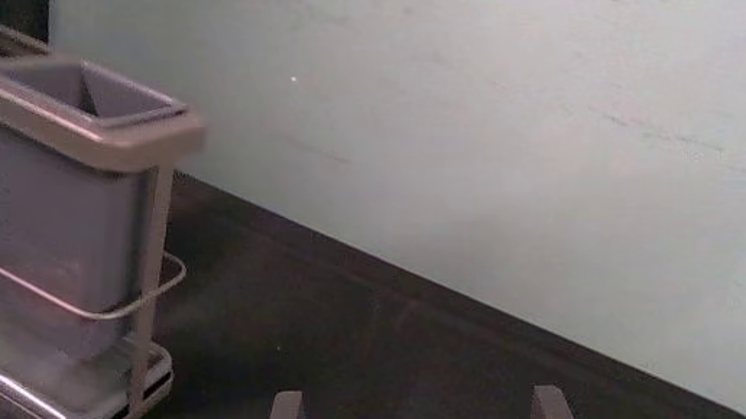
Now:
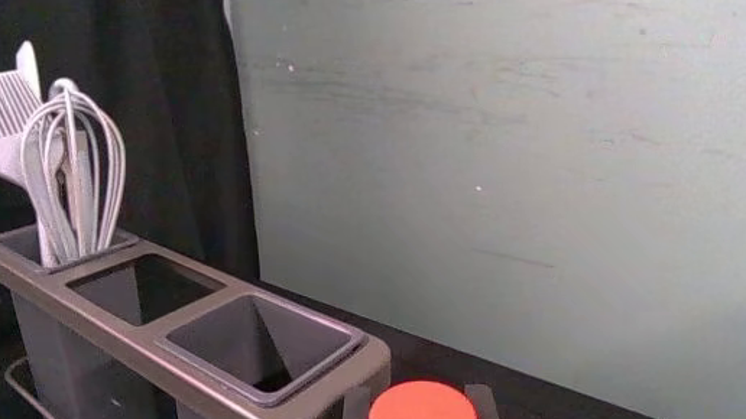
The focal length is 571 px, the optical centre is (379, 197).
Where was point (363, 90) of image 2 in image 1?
out of view
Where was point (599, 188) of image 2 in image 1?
[398, 97]
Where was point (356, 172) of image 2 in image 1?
[172, 41]
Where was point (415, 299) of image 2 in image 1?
[213, 179]
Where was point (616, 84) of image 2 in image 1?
[429, 6]
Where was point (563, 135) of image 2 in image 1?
[377, 43]
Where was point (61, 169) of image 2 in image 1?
out of view
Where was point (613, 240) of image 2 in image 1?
[401, 145]
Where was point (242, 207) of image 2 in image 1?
hidden
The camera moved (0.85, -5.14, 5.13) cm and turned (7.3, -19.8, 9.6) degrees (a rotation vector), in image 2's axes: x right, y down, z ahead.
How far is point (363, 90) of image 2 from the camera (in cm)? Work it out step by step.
Match in image 1: out of view, so can't triangulate
Depth ≈ 81.4 cm
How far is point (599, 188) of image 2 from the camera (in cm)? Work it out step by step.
Match in image 1: (398, 97)
Lens distortion: small
With the camera's turn undone = (398, 97) rotated by (-7.3, 19.8, -9.6) degrees = (591, 148)
Parallax in y = 148 - 188 = -40 px
Pixels from centre = 148 - 197 = -49 px
Depth = (focal length × move down - pixels from centre × move ahead) / parallax = (571 × (-5.14) - (-49) × 5.13) / (-40) = (-2934.94 - (-251.37)) / (-40) = -2683.57 / (-40) = 67.1 cm
